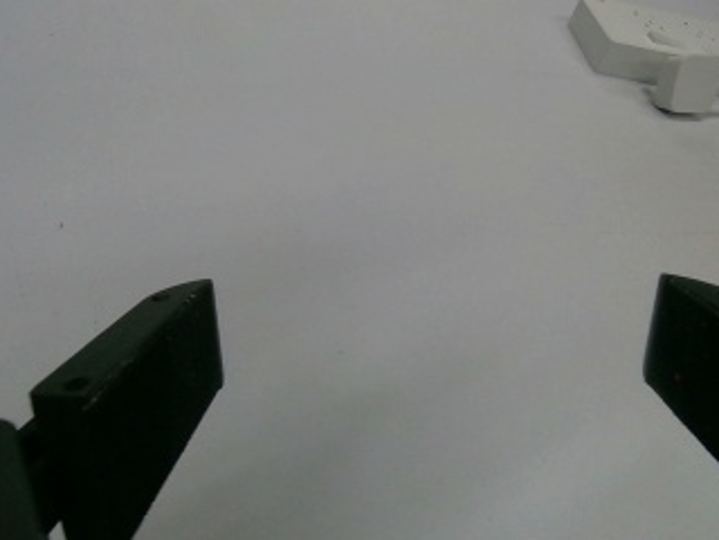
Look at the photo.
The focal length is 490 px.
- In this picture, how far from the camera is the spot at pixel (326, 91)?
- 275 millimetres
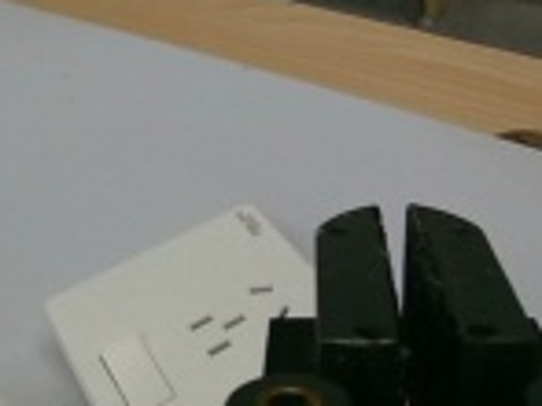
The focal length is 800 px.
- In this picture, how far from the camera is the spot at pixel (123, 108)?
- 402 millimetres
